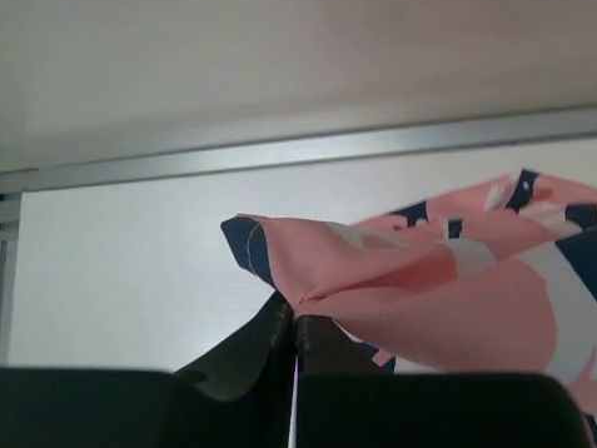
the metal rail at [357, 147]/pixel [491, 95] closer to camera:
pixel [491, 95]
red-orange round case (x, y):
Not in this picture
